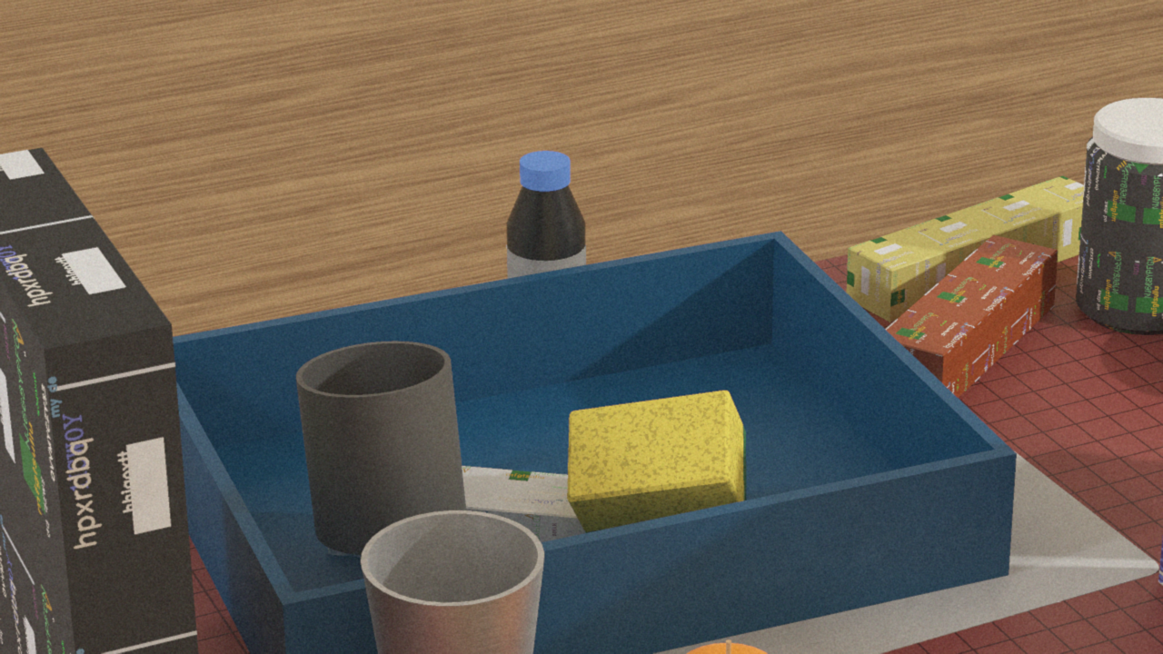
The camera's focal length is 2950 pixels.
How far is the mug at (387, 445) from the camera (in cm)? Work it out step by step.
True span ~ 7.8 cm
Edges: (306, 456), (458, 437)
Span in pixels = sqrt((458 - 306)**2 + (456 - 437)**2) = 153 px
Distance = focal length * true span / span in pixels = 2950 * 7.8 / 153 = 150.4 cm
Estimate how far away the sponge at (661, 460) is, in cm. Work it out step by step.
True span ~ 9.4 cm
Edges: (568, 473), (745, 449)
Span in pixels = sqrt((745 - 568)**2 + (473 - 449)**2) = 179 px
Distance = focal length * true span / span in pixels = 2950 * 9.4 / 179 = 154.9 cm
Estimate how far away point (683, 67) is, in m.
4.408
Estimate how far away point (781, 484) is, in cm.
166.9
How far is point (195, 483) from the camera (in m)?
1.586
